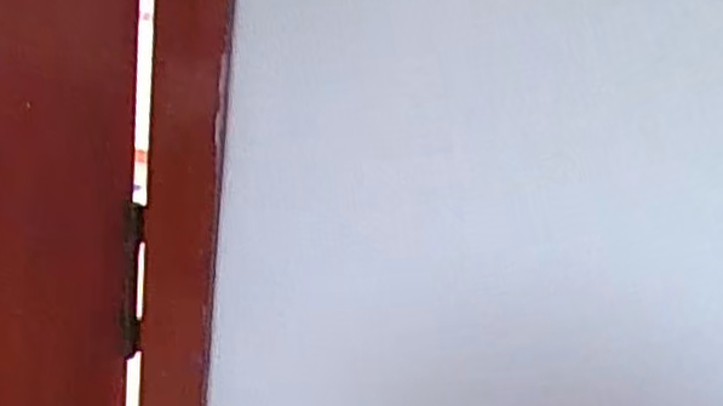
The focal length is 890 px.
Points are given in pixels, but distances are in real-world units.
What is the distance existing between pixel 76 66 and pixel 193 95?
0.353ft

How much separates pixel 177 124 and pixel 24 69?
0.141 meters

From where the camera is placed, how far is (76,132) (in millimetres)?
668

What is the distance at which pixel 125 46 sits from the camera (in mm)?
609

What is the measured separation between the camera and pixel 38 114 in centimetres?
67.6

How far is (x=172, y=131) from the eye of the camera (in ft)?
2.059

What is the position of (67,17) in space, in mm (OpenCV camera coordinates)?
(-211, -133, 614)

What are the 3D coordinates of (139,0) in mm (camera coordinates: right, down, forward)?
(-147, -134, 571)

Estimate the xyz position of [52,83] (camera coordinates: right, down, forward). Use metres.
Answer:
(-0.235, -0.091, 0.654)

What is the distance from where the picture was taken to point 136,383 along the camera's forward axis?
2.380ft

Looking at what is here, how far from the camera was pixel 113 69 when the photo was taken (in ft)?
2.047

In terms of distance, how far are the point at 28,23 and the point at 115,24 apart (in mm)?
81

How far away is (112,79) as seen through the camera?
0.626 m

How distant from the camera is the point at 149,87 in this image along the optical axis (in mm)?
614

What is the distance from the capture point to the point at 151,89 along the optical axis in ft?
2.016
